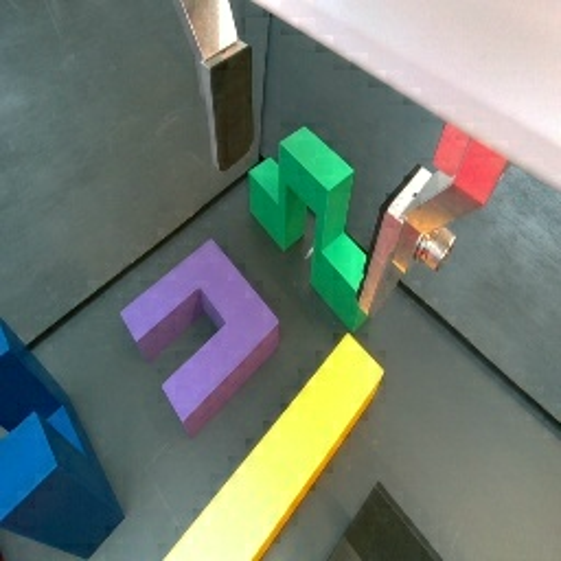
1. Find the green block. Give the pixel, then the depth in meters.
(318, 169), 0.280 m
